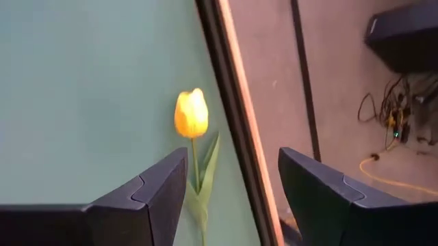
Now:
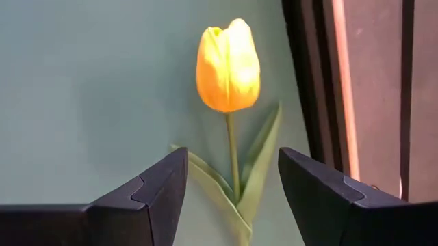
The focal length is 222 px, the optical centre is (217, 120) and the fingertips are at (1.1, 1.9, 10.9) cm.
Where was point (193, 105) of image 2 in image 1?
[171, 134]
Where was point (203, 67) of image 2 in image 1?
[179, 112]
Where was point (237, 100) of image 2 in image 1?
[197, 131]
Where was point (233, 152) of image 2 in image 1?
[195, 160]
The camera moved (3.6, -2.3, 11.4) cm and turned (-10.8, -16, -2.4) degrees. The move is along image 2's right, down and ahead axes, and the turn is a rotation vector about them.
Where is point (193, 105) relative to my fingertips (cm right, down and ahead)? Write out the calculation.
Same point in image 1: (171, 134)
Lens distortion: small
With the camera's turn undone = (171, 134) rotated by (10.8, 16, 2.4) degrees = (234, 91)
Disparity in x = 234 - 193 = 41 px
Pixels from centre = 234 - 217 = 17 px
Depth = (focal length * move right - pixels from centre * move ahead) / disparity = (222 * 3.6 - 17 * 11.4) / 41 = (799.2 - 193.8) / 41 = 605.4 / 41 = 14.8 cm
Right of the camera = (x - centre x) * depth / focal length = (193 - 217) * 14.8 / 222 = -1.6 cm
Down from the camera = (y - centre y) * depth / focal length = (105 - 120) * 14.8 / 222 = -1.0 cm
From the fingertips = (right, down, depth) - fingertips = (-1.6, -1.0, 14.8) - (1.1, 1.9, 10.9) = (-2.7, -2.9, 3.9) cm
Would closing now pinch that exact spot? no
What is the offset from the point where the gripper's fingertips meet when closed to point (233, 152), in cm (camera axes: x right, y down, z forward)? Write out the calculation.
Same point in image 1: (195, 160)
Lens distortion: small
With the camera's turn undone = (195, 160) rotated by (10.8, 16, 2.4) degrees = (257, 118)
Disparity in y = 118 - 152 = -34 px
Pixels from centre = 118 - 120 = -2 px
Depth = (focal length * move down - pixels from centre * move ahead) / disparity = (222 * (-2.3) - (-2) * 11.4) / (-34) = (-510.6 - (-22.8)) / (-34) = -487.8 / (-34) = 14.3 cm
Right of the camera = (x - centre x) * depth / focal length = (233 - 217) * 14.3 / 222 = 1.0 cm
Down from the camera = (y - centre y) * depth / focal length = (152 - 120) * 14.3 / 222 = 2.1 cm
From the fingertips = (right, down, depth) - fingertips = (1.0, 2.1, 14.3) - (1.1, 1.9, 10.9) = (-0.1, 0.2, 3.4) cm
Would closing now pinch that exact spot? no
